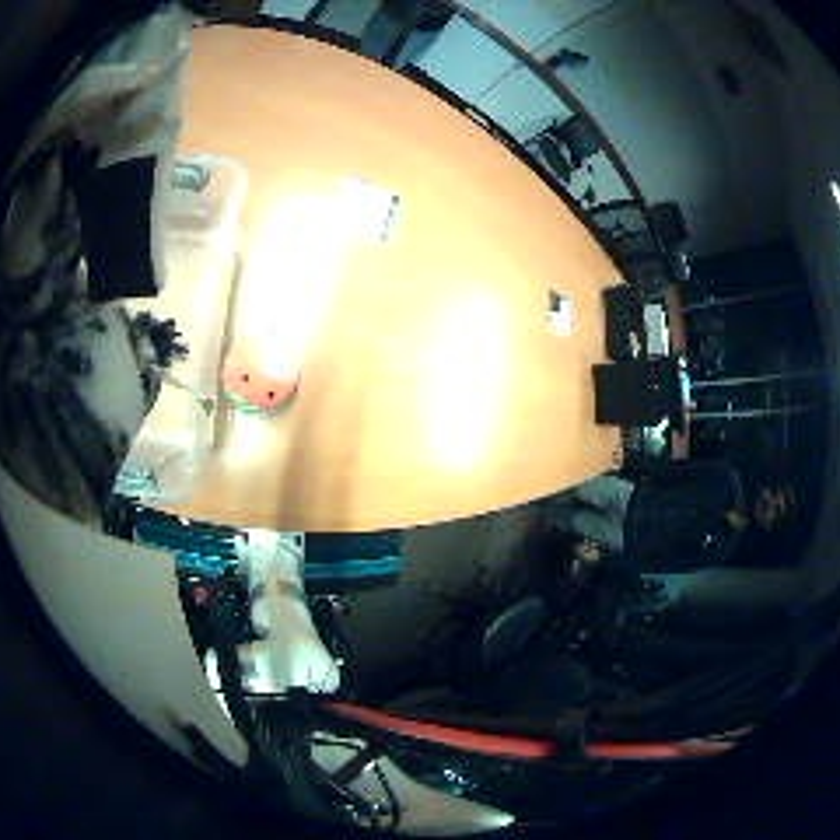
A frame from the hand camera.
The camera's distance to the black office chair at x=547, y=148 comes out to 1905 mm.
